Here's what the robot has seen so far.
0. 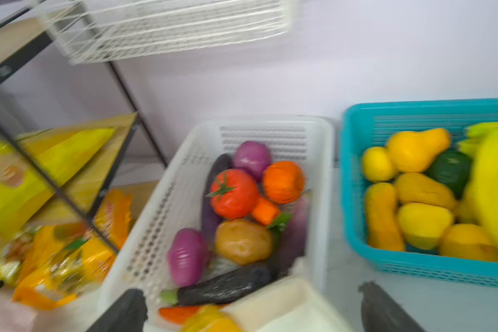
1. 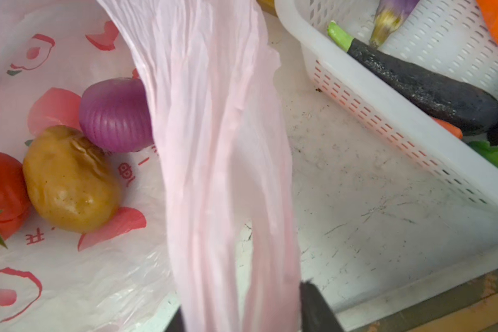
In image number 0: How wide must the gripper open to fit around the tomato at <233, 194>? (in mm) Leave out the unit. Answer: 75
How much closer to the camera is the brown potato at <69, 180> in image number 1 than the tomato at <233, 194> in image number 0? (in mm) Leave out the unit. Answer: 203
